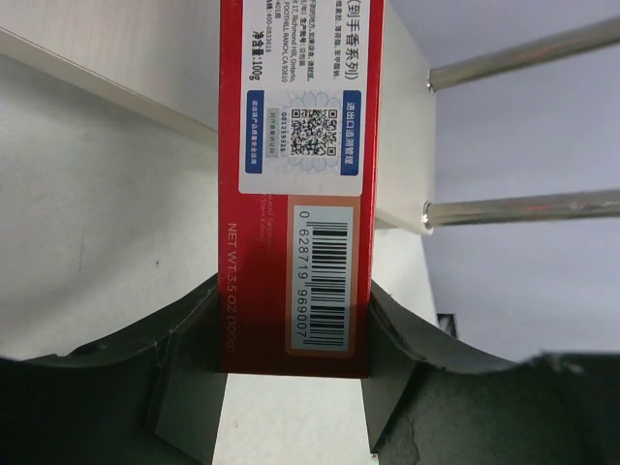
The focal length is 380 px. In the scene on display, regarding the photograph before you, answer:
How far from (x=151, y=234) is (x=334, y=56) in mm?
154

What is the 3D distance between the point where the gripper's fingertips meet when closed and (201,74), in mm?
95

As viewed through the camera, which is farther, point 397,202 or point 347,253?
point 397,202

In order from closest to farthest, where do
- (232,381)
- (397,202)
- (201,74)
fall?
(201,74)
(232,381)
(397,202)

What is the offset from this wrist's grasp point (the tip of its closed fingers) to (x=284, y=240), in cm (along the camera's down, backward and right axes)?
(-1.6, 4.0, -0.2)

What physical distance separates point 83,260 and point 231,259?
111 millimetres

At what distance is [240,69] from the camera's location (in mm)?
104

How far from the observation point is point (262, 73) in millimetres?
103

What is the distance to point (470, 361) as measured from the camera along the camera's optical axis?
66 mm

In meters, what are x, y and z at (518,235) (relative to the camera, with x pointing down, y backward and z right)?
(-0.001, -0.575, 0.320)

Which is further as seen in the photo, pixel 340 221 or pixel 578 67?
pixel 578 67

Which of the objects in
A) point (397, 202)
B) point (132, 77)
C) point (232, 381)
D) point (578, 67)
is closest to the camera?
point (132, 77)

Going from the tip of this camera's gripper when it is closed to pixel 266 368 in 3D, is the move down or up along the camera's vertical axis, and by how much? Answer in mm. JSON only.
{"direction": "down", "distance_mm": 23}

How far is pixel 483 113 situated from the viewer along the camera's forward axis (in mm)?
519

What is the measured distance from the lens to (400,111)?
380 mm

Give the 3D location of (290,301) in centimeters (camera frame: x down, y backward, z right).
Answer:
(1.9, -11.1, -0.5)

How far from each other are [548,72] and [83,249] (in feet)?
1.777

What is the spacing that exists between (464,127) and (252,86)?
1.664 ft

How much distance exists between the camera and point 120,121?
0.197 m

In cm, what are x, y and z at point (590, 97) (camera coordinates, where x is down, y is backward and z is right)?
(-17.0, -46.0, 34.5)

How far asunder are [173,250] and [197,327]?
143 mm

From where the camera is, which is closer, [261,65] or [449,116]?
[261,65]

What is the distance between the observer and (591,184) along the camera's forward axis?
19.48 inches

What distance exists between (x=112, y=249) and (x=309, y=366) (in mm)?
133

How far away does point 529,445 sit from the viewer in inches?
1.45

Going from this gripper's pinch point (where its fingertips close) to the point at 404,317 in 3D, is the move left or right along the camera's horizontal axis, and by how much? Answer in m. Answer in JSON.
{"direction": "right", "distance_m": 0.029}

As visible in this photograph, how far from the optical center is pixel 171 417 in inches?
3.08
